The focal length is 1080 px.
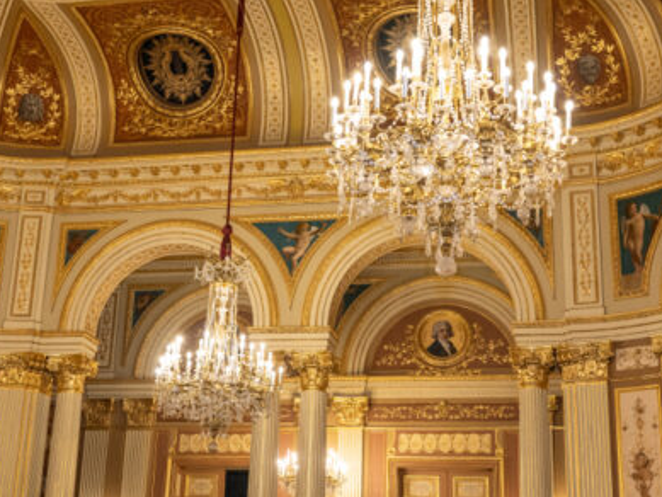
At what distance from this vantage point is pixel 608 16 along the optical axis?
44.6ft

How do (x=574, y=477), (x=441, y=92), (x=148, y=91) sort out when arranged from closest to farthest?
(x=441, y=92) → (x=574, y=477) → (x=148, y=91)

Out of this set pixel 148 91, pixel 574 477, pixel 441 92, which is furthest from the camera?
pixel 148 91

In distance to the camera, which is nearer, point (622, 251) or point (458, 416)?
point (622, 251)

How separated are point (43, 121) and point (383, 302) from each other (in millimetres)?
6099

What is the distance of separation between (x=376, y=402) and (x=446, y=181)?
10481 mm

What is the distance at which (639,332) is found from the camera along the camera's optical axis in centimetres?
1328

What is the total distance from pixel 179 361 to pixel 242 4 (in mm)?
4735

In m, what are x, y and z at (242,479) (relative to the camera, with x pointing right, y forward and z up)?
(-1.47, 17.78, -3.81)

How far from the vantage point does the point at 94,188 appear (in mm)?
15380

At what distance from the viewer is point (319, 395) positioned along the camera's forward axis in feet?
46.8

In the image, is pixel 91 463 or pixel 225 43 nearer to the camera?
pixel 225 43

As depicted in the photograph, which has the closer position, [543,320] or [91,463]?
[543,320]

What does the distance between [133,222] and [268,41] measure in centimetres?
315

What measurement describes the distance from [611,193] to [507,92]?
6698 millimetres

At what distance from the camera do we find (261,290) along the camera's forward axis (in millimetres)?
14762

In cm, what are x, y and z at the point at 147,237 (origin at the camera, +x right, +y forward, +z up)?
(-260, 1514, 16)

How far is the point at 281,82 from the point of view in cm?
1492

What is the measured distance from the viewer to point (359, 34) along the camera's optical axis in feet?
47.4

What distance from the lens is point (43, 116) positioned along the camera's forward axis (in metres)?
15.5

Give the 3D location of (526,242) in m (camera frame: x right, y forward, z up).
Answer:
(2.54, 14.26, 0.08)

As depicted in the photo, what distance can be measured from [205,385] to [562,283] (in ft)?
17.0

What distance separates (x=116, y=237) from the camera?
15149 mm
